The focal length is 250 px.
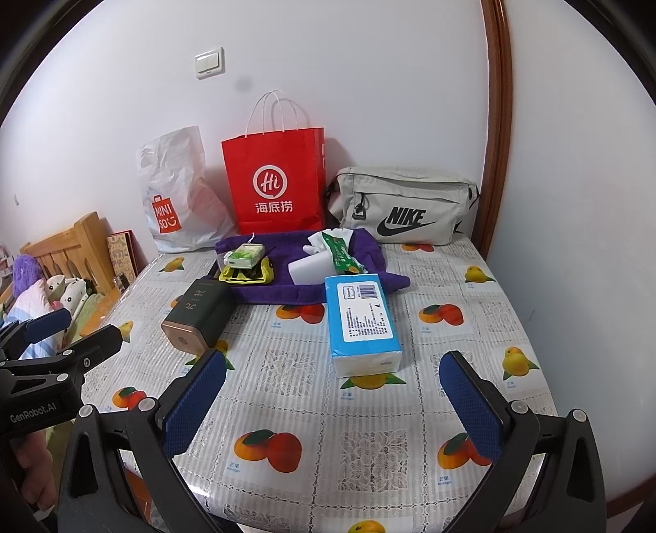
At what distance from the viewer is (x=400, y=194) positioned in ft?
1.81

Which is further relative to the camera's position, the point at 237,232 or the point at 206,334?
the point at 237,232

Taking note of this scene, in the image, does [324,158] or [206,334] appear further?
[324,158]

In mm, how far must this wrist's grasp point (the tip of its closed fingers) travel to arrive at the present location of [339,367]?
195

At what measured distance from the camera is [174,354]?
35.3 centimetres

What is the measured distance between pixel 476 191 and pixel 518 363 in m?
0.54

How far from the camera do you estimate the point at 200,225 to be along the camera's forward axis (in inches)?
21.99

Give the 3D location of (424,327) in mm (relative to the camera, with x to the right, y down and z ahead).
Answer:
(149, 80, 392)

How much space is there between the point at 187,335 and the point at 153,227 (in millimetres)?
422

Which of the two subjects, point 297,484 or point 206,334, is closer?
point 297,484

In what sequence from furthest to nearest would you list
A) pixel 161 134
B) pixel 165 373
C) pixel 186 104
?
pixel 161 134
pixel 186 104
pixel 165 373

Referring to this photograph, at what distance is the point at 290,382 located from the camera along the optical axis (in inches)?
12.69

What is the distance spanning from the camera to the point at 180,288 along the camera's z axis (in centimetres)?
49.2

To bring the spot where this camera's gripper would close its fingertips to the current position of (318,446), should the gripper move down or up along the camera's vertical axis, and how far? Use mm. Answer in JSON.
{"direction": "down", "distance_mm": 160}

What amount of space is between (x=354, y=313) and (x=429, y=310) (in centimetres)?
15.8

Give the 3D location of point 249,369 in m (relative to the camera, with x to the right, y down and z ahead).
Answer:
(-0.122, 0.132, 0.339)

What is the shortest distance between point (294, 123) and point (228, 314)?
19.96 inches

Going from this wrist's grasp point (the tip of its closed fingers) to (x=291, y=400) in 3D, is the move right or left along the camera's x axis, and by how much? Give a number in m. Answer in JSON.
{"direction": "left", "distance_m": 0.056}

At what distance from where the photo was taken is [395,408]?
0.933 ft

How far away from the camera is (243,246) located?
51.1 centimetres

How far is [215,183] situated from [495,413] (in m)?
0.80

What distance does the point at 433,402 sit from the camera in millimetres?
286

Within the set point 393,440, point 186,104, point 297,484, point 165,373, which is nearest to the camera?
point 297,484

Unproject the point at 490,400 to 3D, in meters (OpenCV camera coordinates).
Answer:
(0.054, 0.042, 0.067)

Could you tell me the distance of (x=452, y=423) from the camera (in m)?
0.26

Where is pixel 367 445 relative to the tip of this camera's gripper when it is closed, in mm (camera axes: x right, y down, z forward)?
(39, 158, 117)

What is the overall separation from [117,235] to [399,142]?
3.515ft
